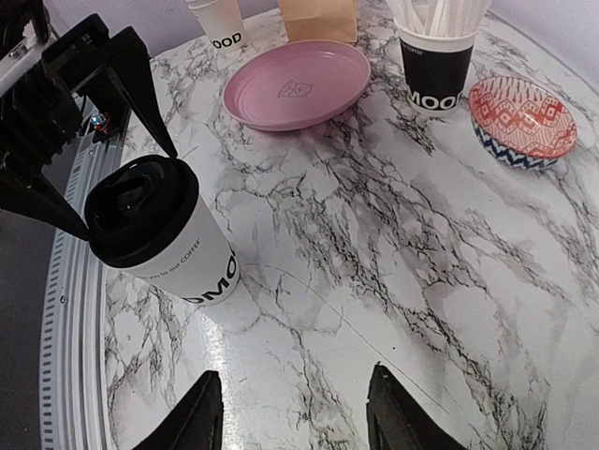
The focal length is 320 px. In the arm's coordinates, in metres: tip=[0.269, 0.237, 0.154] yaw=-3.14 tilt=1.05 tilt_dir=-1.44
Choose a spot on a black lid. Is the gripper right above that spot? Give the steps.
Black lid: pixel (142, 205)
Going straight down, the gripper lands at: (336, 399)
Gap right in the picture ≈ -0.096 m
Gap up in the picture ≈ 0.100 m
Picture right, in the arm's axes = (cos(yaw), sin(yaw)) = (cos(-3.14), sin(-3.14)) = (-1.000, -0.002)
Picture up, in the arm's axes = (-sin(yaw), cos(yaw)) = (0.002, -1.000)
Move = gap right · picture right + gap up · picture up = -0.096 · (-1.000, -0.002) + 0.100 · (0.002, -1.000) = (0.096, -0.100) m
New position = tip + move = (0.269, 0.237) + (0.096, -0.100) = (0.365, 0.137) m
Length of the move = √(0.096² + (-0.100)²) = 0.139 m
Lined up (within 0.02 m)? 0.139 ≥ 0.02, so no
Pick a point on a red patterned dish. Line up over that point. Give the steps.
Red patterned dish: pixel (517, 114)
Going straight down, the gripper lands at: (336, 399)
Gap right in the picture ≈ 0.230 m
Gap up in the picture ≈ 0.245 m
Picture right, in the arm's axes = (cos(yaw), sin(yaw)) = (cos(-3.14), sin(-3.14)) = (-1.000, -0.002)
Picture up, in the arm's axes = (-sin(yaw), cos(yaw)) = (0.002, -1.000)
Move = gap right · picture right + gap up · picture up = 0.230 · (-1.000, -0.002) + 0.245 · (0.002, -1.000) = (-0.230, -0.245) m
New position = tip + move = (0.269, 0.237) + (-0.230, -0.245) = (0.039, -0.008) m
Length of the move = √((-0.230)² + (-0.245)²) = 0.336 m
Lined up before the move (within 0.02 m)? 0.336 ≥ 0.02, so no
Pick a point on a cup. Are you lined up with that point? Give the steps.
Cup: pixel (435, 61)
Going straight down, the gripper lands at: (336, 399)
Gap right in the picture ≈ 0.130 m
Gap up in the picture ≈ 0.266 m
Picture right, in the arm's axes = (cos(yaw), sin(yaw)) = (cos(-3.14), sin(-3.14)) = (-1.000, -0.002)
Picture up, in the arm's axes = (-sin(yaw), cos(yaw)) = (0.002, -1.000)
Move = gap right · picture right + gap up · picture up = 0.130 · (-1.000, -0.002) + 0.266 · (0.002, -1.000) = (-0.129, -0.266) m
New position = tip + move = (0.269, 0.237) + (-0.129, -0.266) = (0.140, -0.029) m
Length of the move = √((-0.129)² + (-0.266)²) = 0.296 m
Lined up (within 0.02 m)? 0.296 ≥ 0.02, so no
